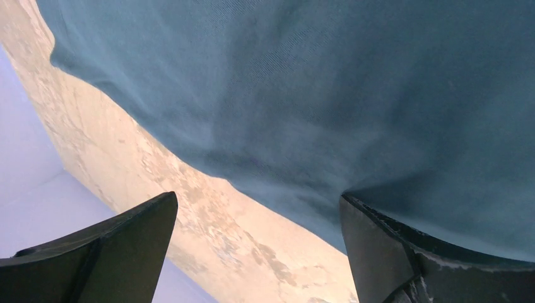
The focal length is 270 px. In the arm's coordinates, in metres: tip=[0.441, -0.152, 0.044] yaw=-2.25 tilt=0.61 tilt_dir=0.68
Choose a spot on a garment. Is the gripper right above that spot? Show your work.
Garment: pixel (317, 99)
Spot straight below the gripper: (275, 178)
Error right in the image ≈ 0.018 m
Error up in the image ≈ 0.056 m
Image right, in the arm's axes = (cos(yaw), sin(yaw)) = (cos(-2.25), sin(-2.25)) = (-0.628, -0.778)
Image up, in the arm's axes = (-sin(yaw), cos(yaw)) = (0.778, -0.628)
Move = error right × image right + error up × image up = 0.018 × (-0.628, -0.778) + 0.056 × (0.778, -0.628) = (0.032, -0.049) m
Target = tip + move = (0.441, -0.152) + (0.032, -0.049) = (0.473, -0.201) m
Distance to move = √(0.032² + (-0.049)²) = 0.059 m
Lined up (within 0.02 m)? 0.059 ≥ 0.02, so no
